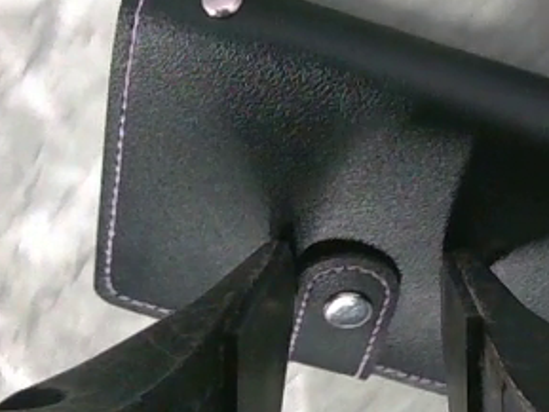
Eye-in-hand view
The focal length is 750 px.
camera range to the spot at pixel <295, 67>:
0.13 m
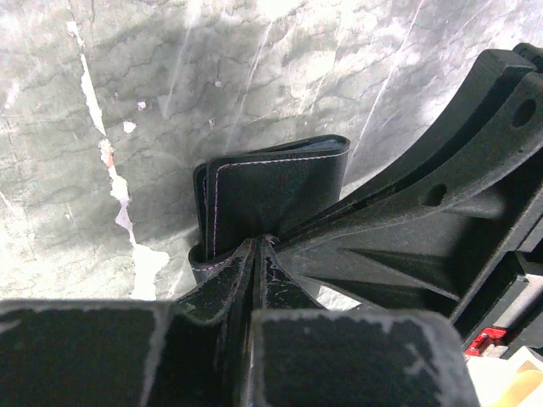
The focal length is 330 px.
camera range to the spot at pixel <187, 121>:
0.13 m
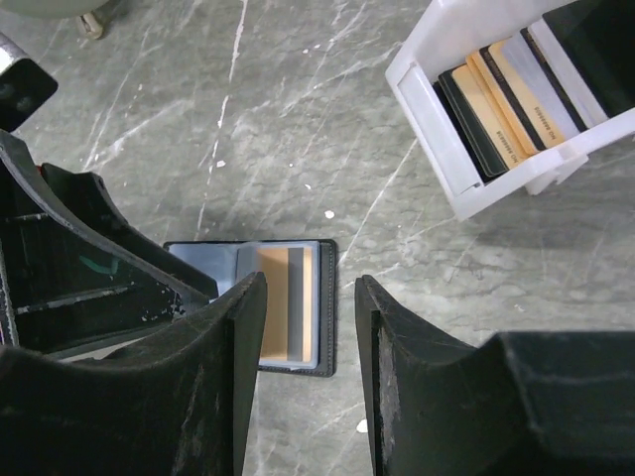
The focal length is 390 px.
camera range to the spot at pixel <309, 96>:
0.33 m
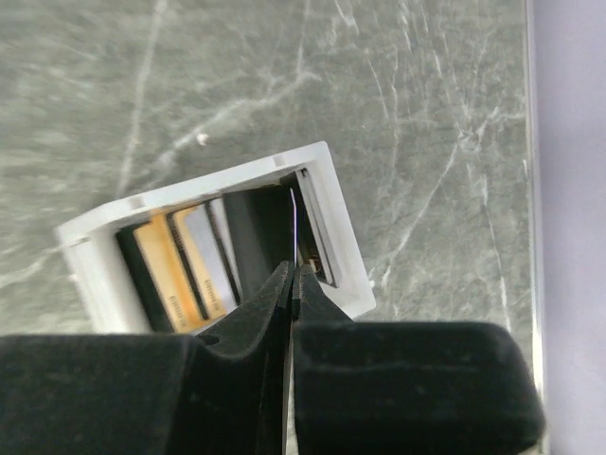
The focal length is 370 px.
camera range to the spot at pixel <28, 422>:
0.03 m
